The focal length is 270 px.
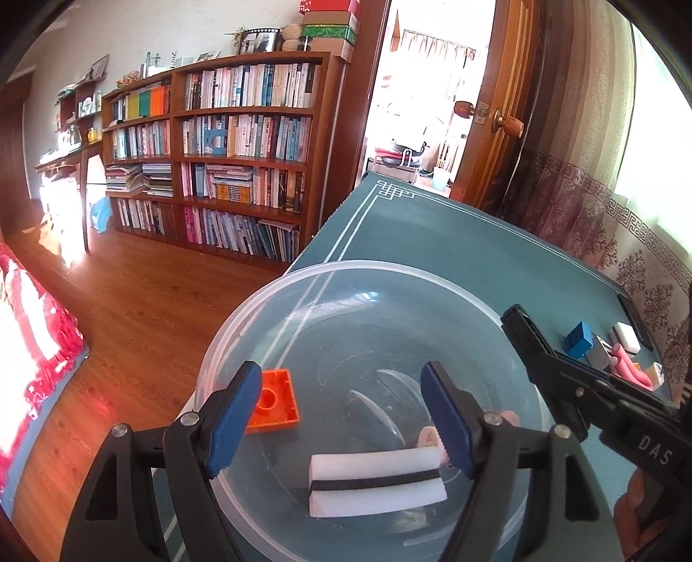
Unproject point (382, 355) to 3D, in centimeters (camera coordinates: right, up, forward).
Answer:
(3.0, -4.4, 18.9)

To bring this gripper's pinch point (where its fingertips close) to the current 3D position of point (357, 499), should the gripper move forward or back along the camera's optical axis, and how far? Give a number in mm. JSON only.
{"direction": "back", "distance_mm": 48}

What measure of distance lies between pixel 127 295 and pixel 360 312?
141.2 centimetres

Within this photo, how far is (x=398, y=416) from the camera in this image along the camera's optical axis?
154mm

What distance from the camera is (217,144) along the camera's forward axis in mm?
1041

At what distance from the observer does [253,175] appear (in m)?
1.126

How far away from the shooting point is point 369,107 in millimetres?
974

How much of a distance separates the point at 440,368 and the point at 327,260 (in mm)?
192

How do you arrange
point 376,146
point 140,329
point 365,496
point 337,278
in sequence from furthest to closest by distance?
1. point 376,146
2. point 140,329
3. point 337,278
4. point 365,496

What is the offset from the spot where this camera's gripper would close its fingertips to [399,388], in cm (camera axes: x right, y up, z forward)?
(4.0, -2.9, 3.9)

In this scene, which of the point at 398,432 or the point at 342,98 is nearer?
the point at 398,432

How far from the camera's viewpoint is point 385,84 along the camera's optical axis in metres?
2.848

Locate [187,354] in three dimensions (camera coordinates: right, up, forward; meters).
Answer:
(-0.607, -0.235, 0.911)

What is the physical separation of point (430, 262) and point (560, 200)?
0.618m

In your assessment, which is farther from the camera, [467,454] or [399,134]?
[399,134]

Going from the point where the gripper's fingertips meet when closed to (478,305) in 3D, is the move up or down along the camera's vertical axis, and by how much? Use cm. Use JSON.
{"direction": "up", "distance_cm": 2.6}

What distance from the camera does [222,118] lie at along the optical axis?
0.959 metres

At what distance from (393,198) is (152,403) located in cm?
99.2

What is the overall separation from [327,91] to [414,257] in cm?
92.6

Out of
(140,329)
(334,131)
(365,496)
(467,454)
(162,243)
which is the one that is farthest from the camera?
(162,243)

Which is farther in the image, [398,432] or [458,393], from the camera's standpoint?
[398,432]

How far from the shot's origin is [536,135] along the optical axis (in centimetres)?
63.6

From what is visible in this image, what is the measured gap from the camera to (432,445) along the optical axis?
121mm

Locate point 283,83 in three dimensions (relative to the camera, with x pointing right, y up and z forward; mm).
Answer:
(-239, 893, 833)

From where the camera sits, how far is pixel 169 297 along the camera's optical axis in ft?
3.630

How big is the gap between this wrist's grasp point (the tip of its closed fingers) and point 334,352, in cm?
5.6

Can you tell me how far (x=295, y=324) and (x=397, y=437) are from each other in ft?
0.348
